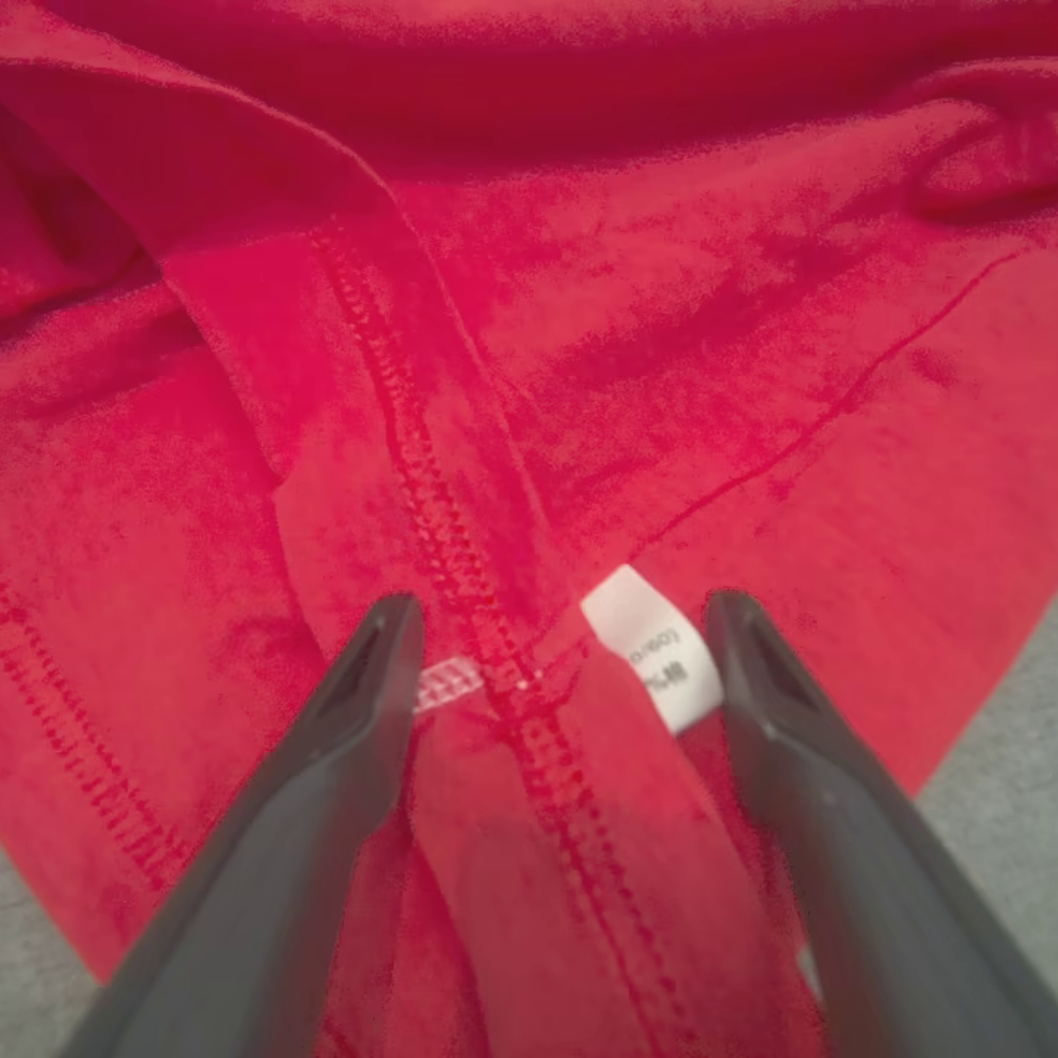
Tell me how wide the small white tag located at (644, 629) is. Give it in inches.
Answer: Something like 0.4 inches.
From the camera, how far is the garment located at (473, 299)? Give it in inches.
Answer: 5.0 inches from the camera.
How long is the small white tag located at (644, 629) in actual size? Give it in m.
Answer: close to 0.026 metres
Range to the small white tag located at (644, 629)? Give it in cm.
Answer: Roughly 10.8 centimetres from the viewpoint.
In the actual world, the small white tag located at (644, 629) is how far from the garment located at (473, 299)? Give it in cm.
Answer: Around 6.6 centimetres.
